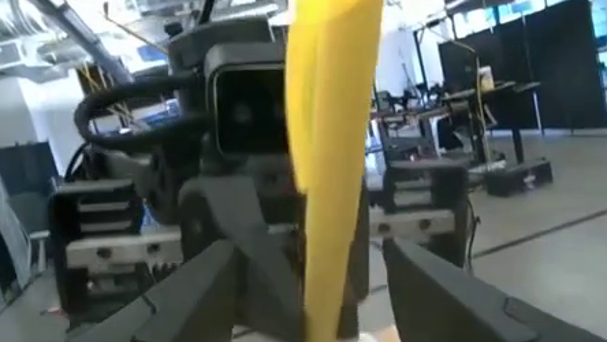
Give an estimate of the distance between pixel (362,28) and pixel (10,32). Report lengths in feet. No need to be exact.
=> 17 ft
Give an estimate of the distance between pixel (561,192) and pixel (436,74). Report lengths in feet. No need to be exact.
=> 6 ft
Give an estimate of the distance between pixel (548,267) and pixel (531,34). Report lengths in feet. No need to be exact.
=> 10 ft
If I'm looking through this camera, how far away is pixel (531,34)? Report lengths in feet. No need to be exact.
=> 16 ft
